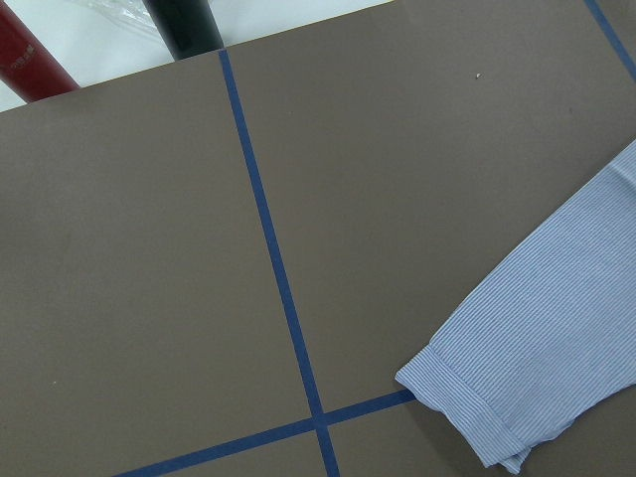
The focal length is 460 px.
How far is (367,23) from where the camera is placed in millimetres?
512

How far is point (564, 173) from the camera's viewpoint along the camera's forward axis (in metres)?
0.441

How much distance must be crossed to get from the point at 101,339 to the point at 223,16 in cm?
43.9

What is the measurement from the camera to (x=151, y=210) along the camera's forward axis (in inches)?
18.12

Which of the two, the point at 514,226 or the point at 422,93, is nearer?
the point at 514,226

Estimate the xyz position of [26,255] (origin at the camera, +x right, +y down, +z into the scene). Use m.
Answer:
(-0.288, 0.014, 0.454)

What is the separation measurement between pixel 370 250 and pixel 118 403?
26.1 centimetres

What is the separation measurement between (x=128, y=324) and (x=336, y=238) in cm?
20.8

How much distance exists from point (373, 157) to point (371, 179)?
2.4 centimetres

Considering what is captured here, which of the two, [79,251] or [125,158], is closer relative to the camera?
[79,251]

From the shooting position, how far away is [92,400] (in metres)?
0.406

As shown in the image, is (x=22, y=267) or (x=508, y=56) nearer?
(x=22, y=267)

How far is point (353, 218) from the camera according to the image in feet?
1.452

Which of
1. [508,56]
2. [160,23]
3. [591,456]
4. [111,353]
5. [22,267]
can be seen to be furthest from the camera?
[160,23]

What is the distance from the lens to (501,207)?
1.428 feet

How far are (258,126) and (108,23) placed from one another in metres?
0.339

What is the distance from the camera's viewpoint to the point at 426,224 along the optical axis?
1.429 feet

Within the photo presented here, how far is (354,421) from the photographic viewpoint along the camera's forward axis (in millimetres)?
386

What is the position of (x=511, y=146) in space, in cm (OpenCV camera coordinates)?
(18.9, -9.3, 45.4)

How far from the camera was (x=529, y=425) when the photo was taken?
370 mm

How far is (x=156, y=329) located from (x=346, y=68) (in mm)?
328

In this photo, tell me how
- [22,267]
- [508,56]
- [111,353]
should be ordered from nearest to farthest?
[111,353] < [22,267] < [508,56]

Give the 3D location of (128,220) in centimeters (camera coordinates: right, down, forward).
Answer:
(-18.8, -2.1, 45.9)
